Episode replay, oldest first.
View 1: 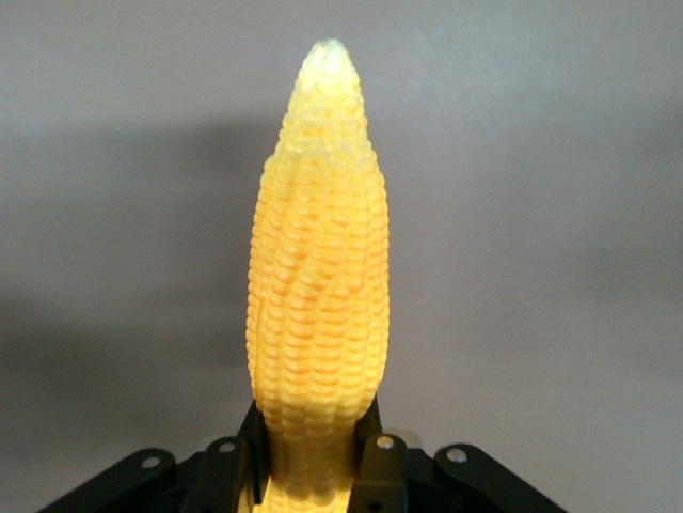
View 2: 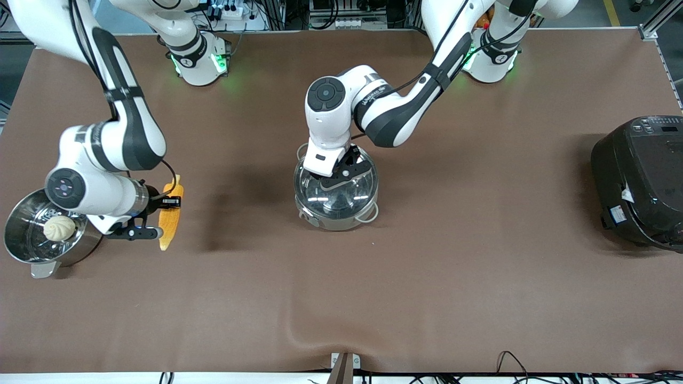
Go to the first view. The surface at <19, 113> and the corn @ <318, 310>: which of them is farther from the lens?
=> the surface at <19, 113>
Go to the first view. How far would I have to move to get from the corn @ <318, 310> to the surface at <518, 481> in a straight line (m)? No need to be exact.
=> about 0.06 meters
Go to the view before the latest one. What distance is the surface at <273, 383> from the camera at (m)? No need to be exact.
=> about 0.12 meters
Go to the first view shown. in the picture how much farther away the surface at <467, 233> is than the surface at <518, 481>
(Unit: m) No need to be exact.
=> about 0.19 meters
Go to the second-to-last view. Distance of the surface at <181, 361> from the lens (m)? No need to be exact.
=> about 0.33 meters
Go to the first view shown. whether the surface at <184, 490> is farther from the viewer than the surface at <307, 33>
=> no
